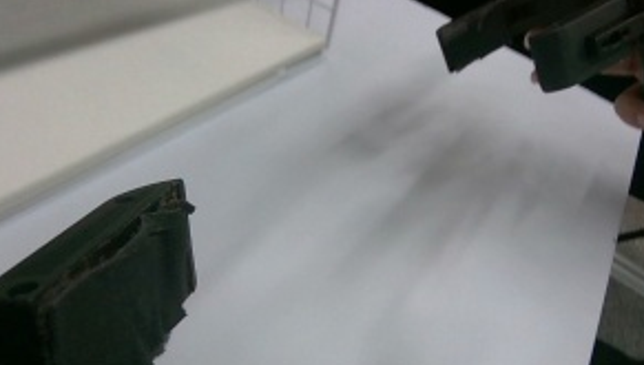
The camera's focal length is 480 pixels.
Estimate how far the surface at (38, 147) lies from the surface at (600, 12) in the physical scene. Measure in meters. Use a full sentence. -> The straight-line distance between the surface at (600, 12) and the surface at (38, 147) is 0.250 metres.
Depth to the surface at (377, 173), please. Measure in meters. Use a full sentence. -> The depth of the surface at (377, 173) is 0.296 metres.
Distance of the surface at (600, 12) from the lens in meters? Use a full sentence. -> From where the picture was taken, the surface at (600, 12) is about 0.165 metres away.
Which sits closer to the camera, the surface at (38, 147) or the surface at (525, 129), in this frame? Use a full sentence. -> When the surface at (38, 147) and the surface at (525, 129) are compared by distance to the camera, the closer is the surface at (38, 147).
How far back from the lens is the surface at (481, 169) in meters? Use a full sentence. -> Along the camera's viewing axis, the surface at (481, 169) is 0.320 metres out.
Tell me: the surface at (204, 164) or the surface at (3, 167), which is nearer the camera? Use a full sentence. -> In the comparison between the surface at (204, 164) and the surface at (3, 167), the closer to the camera is the surface at (3, 167).
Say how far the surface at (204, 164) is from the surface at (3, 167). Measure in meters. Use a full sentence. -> The direct distance between the surface at (204, 164) and the surface at (3, 167) works out to 0.088 metres.
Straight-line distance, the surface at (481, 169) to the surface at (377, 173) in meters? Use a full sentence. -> The distance of the surface at (481, 169) from the surface at (377, 173) is about 0.079 metres.
